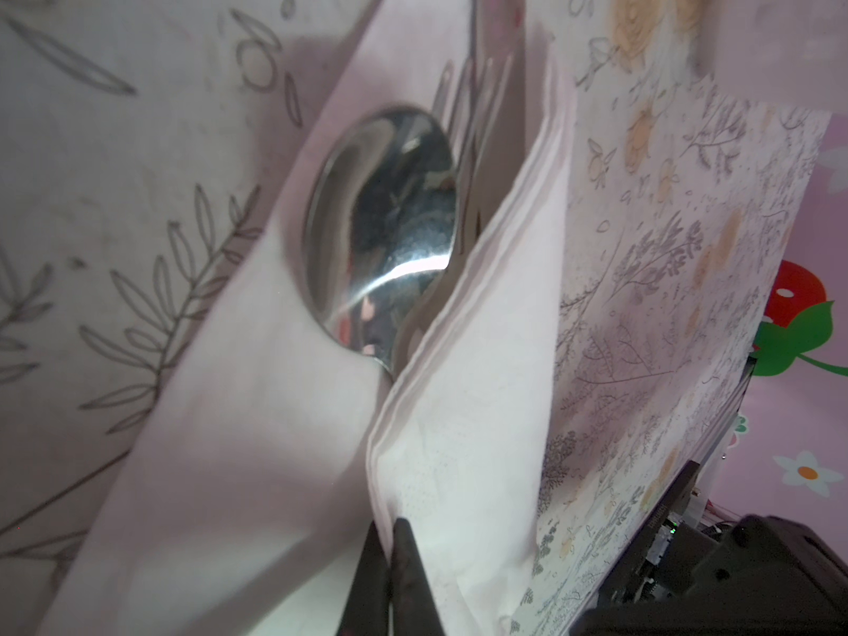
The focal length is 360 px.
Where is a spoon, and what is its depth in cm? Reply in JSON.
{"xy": [382, 213], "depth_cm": 6.8}
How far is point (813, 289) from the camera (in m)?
0.424
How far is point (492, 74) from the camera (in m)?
0.077
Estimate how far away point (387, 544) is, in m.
0.083
